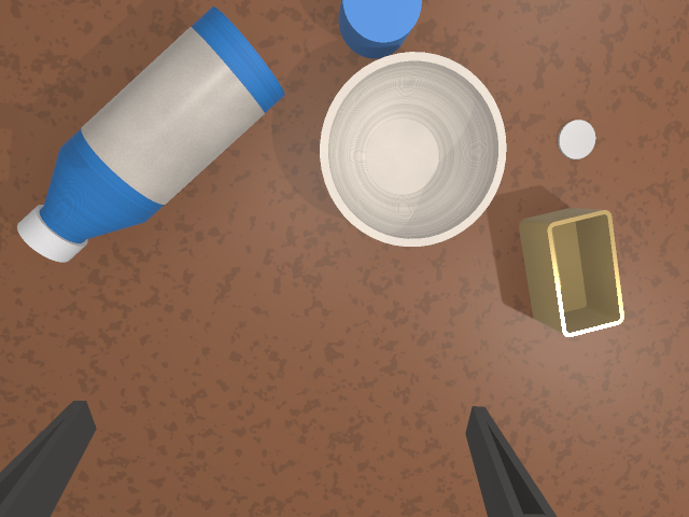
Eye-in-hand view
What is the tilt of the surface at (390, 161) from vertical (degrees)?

90 deg

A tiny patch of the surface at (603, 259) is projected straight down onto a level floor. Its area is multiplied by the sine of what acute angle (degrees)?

0 deg

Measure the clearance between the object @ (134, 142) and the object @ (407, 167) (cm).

2.5 cm

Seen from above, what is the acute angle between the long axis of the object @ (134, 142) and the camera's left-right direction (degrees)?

41 deg

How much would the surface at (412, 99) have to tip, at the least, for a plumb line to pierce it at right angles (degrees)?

41 deg

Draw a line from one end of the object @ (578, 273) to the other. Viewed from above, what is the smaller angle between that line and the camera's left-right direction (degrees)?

77 deg

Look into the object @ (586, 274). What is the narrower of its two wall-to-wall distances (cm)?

3.5 cm

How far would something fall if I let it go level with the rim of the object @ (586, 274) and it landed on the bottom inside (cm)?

3.2 cm

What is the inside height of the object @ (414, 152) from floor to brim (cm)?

3.0 cm

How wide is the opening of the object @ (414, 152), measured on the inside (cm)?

9.6 cm

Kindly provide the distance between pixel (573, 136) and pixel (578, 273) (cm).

9.0 cm

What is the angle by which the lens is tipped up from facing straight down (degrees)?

10 deg

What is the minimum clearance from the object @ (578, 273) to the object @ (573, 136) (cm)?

3.1 cm

